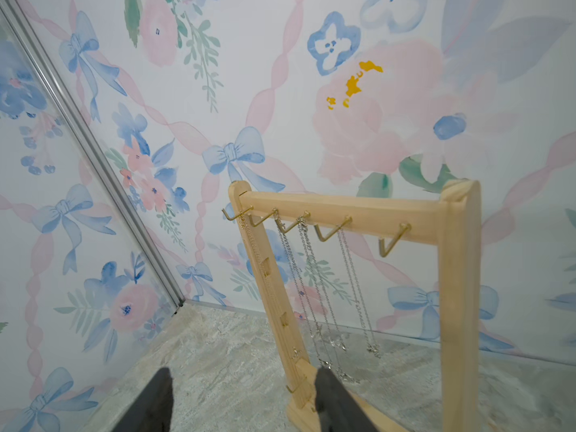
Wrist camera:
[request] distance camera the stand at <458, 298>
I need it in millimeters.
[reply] 176 millimetres
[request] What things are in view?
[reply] A wooden stand with metal hooks, thin silver chains hanging from it, and dark gripper fingertips.
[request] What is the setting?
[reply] A pale, stone-patterned surface with floral and ribbon-patterned walls behind it.
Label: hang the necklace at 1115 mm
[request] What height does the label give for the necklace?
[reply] 1115 mm
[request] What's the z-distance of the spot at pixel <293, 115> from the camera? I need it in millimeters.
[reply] 423 millimetres
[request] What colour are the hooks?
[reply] Gold
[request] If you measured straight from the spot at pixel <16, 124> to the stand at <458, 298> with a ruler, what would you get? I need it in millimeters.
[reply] 799 millimetres
